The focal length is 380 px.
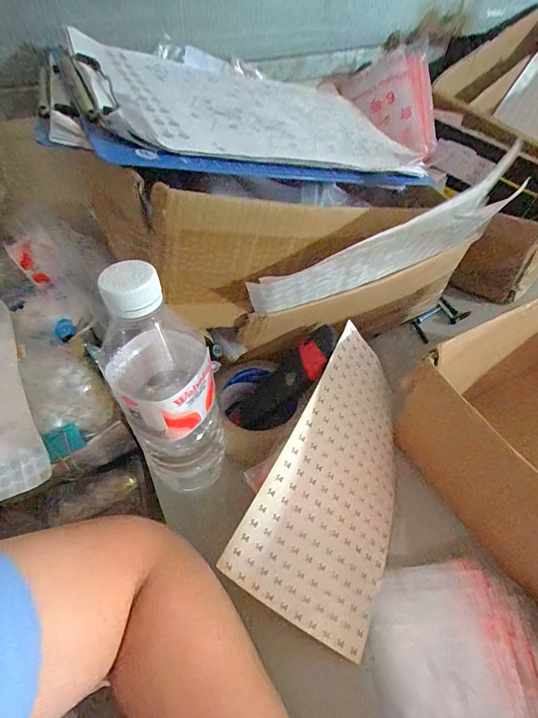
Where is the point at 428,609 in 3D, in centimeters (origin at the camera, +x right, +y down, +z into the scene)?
(11.9, 18.7, 28.7)

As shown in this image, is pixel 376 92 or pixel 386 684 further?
pixel 376 92

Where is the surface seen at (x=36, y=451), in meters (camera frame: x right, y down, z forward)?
(-0.227, 0.090, 0.377)

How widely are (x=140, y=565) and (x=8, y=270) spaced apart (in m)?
0.386

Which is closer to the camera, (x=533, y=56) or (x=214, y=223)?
(x=214, y=223)

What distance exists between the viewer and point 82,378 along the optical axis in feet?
1.364

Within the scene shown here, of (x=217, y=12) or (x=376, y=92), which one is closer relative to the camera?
(x=217, y=12)

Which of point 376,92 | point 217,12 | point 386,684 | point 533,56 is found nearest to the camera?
point 386,684

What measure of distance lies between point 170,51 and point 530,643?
622 mm

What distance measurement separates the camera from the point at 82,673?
0.210 meters

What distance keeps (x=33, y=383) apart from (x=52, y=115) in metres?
0.262

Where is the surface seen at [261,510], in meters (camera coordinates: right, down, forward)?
(-0.006, 0.114, 0.288)

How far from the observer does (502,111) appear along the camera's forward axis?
57.0cm

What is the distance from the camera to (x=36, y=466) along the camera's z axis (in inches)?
14.61

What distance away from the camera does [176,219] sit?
259 mm

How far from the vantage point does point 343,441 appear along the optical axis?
0.323 metres

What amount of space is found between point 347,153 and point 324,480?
0.293m

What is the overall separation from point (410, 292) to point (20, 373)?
440 mm

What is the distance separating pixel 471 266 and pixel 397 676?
1.408 feet

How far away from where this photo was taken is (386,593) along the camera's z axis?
11.61 inches

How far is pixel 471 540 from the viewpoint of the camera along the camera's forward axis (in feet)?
1.076

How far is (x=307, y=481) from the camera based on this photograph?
11.78 inches

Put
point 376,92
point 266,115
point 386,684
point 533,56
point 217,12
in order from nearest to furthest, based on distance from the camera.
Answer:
point 386,684
point 266,115
point 217,12
point 376,92
point 533,56
